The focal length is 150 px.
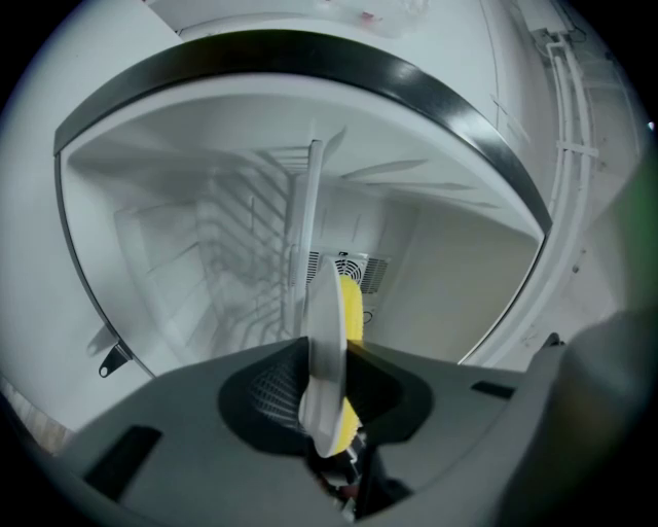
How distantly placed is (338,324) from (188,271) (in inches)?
8.86

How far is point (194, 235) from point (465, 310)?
399 millimetres

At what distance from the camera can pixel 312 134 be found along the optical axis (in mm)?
56

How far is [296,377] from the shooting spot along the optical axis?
87 millimetres

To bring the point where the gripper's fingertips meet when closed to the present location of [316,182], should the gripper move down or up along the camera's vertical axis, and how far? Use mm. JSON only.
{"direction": "up", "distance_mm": 95}

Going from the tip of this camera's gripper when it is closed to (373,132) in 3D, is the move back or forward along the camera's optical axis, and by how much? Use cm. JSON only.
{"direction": "back", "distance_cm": 6.4}

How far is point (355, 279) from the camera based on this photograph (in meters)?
0.306

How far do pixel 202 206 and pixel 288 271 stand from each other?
7.10 inches

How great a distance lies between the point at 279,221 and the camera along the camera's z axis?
240 mm

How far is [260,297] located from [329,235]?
7.60 inches

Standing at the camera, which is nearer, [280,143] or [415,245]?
[280,143]

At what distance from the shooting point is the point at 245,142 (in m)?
0.068

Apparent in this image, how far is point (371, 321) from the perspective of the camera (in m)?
0.381

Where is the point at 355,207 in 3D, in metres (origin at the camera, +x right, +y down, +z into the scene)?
(0.043, -0.093, 0.246)

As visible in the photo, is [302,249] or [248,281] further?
[248,281]

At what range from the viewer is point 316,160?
69mm

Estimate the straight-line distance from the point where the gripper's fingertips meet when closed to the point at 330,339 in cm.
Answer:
1.4

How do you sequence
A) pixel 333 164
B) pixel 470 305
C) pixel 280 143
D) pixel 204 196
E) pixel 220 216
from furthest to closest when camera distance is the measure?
1. pixel 220 216
2. pixel 204 196
3. pixel 470 305
4. pixel 333 164
5. pixel 280 143

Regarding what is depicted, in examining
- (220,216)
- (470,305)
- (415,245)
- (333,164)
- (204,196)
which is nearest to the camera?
(333,164)

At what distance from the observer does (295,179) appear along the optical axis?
0.213 m

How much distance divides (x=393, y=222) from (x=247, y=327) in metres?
0.392

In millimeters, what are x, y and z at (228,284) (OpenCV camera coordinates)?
(-202, 43, 278)

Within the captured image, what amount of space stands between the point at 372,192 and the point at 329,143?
0.195m

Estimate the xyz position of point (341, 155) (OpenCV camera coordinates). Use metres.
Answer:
(0.008, -0.064, 0.082)

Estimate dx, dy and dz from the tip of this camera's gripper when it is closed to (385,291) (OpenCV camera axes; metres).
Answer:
(0.119, 0.012, 0.228)

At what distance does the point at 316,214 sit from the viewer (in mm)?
244

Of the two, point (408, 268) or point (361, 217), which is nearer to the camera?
point (361, 217)
